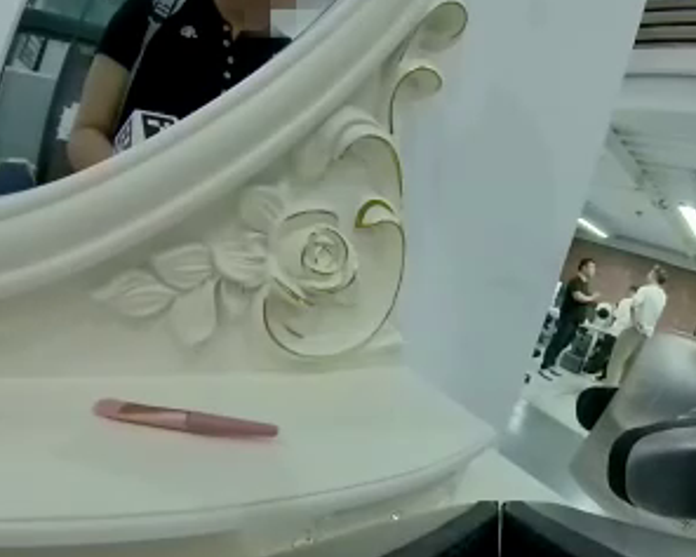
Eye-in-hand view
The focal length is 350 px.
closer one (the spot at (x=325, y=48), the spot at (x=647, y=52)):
the spot at (x=325, y=48)
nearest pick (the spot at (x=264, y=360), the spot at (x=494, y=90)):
the spot at (x=264, y=360)
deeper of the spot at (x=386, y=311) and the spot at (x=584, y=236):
the spot at (x=584, y=236)
